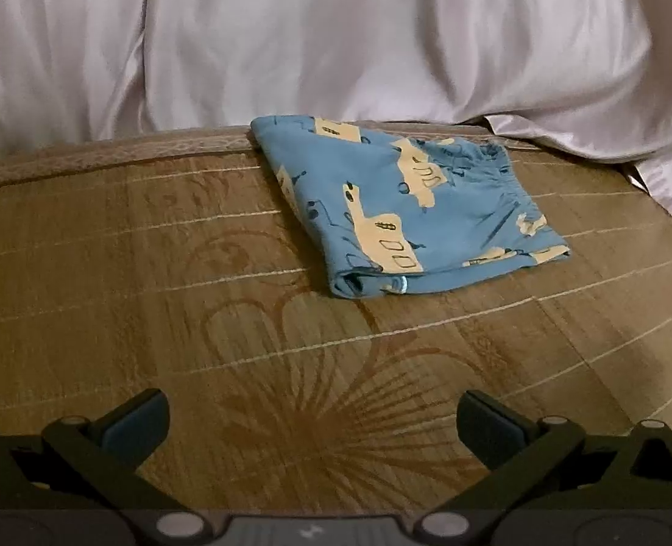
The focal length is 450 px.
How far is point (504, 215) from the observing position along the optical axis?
1.173 ft

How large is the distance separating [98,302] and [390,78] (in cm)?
39.8

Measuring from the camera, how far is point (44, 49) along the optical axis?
12.44 inches

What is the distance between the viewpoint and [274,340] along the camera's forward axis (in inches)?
9.69

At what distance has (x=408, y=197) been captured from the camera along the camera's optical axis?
0.34 meters

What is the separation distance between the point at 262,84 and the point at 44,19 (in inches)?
9.19

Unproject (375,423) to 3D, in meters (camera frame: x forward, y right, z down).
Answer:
(0.216, 0.020, 0.074)

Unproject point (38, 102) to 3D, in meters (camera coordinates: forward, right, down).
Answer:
(0.345, -0.284, -0.167)

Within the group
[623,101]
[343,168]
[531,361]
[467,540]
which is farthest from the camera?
[623,101]

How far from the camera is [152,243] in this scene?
11.43 inches

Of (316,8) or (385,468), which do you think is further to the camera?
(316,8)

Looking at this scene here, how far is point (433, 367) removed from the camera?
250 millimetres

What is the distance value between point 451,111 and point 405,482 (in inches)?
18.21

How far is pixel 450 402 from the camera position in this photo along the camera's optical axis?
0.23 meters

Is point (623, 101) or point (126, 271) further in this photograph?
point (623, 101)

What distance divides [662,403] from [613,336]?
6.7cm

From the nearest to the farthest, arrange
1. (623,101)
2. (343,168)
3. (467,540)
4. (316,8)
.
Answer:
(467,540) < (343,168) < (316,8) < (623,101)

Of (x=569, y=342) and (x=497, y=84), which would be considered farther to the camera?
(x=497, y=84)

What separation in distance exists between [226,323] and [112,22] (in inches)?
12.16

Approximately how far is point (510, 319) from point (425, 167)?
15.2cm

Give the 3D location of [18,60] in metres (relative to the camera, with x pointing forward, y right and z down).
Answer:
(0.308, -0.291, -0.200)

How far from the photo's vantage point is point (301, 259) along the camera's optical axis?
0.30 metres

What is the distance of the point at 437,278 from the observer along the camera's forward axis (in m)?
0.30
